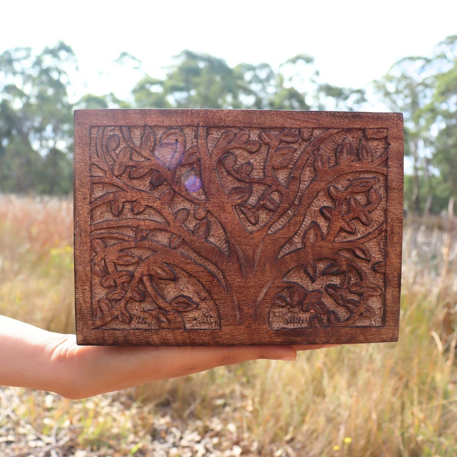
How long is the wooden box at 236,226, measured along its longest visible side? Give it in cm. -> 22.0 cm.
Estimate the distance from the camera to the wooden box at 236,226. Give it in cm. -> 41.4 cm.
